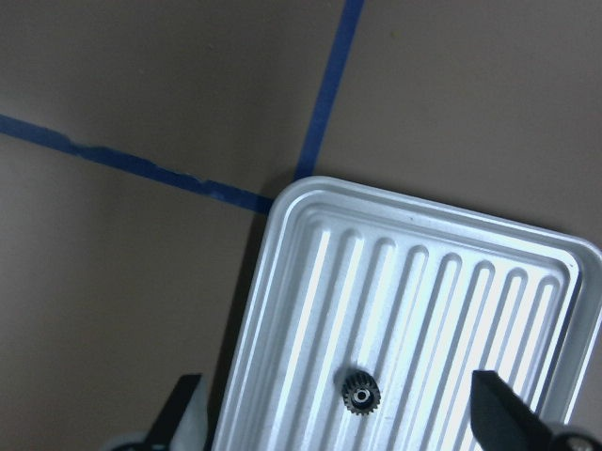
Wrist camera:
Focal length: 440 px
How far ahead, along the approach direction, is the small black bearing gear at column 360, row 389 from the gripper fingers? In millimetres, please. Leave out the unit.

73

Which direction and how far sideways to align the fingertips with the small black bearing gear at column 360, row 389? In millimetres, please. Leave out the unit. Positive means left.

-19

